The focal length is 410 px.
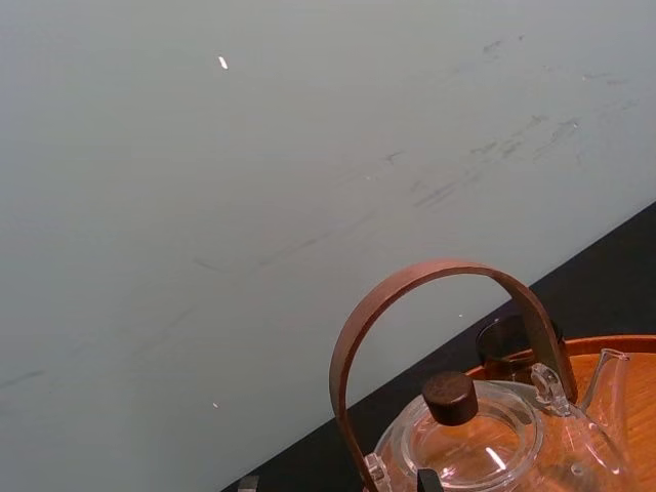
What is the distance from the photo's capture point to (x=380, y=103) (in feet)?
1.271

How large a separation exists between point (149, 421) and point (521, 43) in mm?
530

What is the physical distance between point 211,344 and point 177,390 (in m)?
0.056

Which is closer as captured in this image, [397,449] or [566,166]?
[397,449]

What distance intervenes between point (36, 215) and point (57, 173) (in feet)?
0.133

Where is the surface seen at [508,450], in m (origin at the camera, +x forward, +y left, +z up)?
(0.181, -0.080, -0.092)

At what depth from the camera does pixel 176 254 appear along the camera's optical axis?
1.215 feet

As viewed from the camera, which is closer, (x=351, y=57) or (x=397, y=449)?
(x=397, y=449)

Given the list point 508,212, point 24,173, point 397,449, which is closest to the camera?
point 397,449

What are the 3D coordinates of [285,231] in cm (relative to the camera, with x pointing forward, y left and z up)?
(38.8, 4.4, 1.4)

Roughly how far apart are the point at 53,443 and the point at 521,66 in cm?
59.1

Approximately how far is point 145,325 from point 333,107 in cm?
26.8

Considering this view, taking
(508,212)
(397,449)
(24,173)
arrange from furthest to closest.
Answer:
(508,212) → (24,173) → (397,449)

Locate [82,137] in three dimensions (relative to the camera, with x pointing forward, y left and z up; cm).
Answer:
(33.7, 20.8, 9.1)

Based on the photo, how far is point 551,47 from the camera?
0.422 m

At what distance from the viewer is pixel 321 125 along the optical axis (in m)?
0.379

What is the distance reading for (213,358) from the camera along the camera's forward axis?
395 mm

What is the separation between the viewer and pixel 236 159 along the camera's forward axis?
1.206 feet

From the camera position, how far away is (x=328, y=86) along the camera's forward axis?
14.67 inches

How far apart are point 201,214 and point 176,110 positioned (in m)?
0.092

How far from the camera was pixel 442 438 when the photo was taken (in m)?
0.194

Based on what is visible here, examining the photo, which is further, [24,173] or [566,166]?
[566,166]

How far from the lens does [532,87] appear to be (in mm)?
427
